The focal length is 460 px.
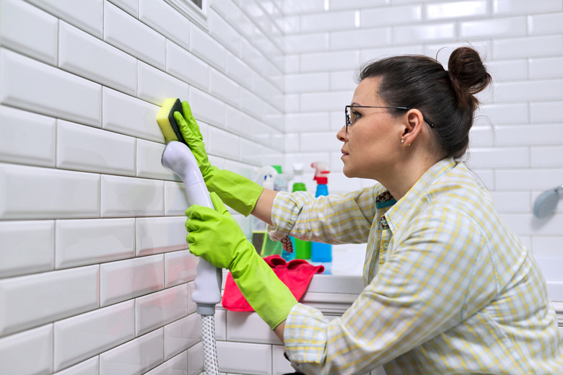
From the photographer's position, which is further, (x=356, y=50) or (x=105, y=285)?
(x=356, y=50)

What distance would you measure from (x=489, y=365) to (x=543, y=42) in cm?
148

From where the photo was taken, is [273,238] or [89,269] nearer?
[89,269]

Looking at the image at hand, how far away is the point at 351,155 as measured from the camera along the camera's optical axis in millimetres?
1079

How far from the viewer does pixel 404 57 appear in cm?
106

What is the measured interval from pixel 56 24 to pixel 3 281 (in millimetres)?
400

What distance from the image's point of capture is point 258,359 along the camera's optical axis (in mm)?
1210

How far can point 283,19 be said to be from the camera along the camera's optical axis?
2.06 metres

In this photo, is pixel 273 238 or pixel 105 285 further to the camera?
pixel 273 238

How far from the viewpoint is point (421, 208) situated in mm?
952

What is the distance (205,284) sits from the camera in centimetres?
92

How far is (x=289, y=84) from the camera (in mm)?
2086

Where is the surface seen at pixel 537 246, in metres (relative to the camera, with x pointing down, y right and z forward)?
(0.23, 1.00, 1.81)

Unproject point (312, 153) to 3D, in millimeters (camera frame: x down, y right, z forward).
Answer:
(-149, 136, 2051)

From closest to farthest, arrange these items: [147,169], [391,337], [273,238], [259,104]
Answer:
1. [391,337]
2. [147,169]
3. [273,238]
4. [259,104]

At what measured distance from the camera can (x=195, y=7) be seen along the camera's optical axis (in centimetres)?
119

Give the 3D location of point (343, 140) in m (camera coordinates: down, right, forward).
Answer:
(-0.12, 0.15, 1.13)

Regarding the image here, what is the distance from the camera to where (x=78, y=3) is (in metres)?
0.78

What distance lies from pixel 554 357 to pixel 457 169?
16.4 inches

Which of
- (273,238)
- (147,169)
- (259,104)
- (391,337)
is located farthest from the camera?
(259,104)

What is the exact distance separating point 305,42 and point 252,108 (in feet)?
1.94

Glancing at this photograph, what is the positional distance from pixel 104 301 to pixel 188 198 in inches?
12.0

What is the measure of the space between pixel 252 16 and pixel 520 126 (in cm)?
114
